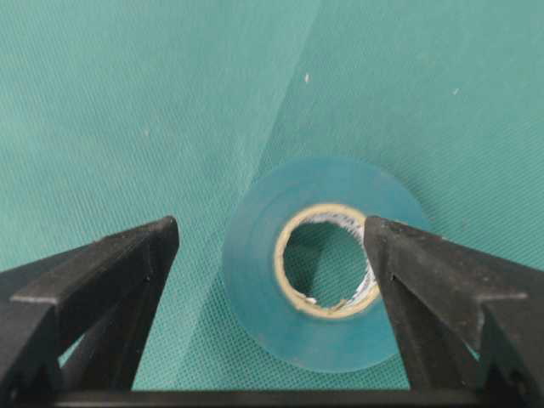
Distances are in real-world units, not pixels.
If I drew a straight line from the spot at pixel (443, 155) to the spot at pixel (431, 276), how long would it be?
4.6 inches

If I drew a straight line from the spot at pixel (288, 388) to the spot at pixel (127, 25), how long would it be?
5.8 inches

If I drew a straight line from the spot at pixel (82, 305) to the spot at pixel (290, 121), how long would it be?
5.2 inches

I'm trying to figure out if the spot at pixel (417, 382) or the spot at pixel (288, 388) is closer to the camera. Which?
The spot at pixel (417, 382)

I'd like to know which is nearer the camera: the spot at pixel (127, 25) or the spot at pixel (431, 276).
The spot at pixel (431, 276)

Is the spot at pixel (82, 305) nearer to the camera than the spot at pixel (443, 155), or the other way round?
The spot at pixel (82, 305)

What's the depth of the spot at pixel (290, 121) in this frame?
8.3 inches

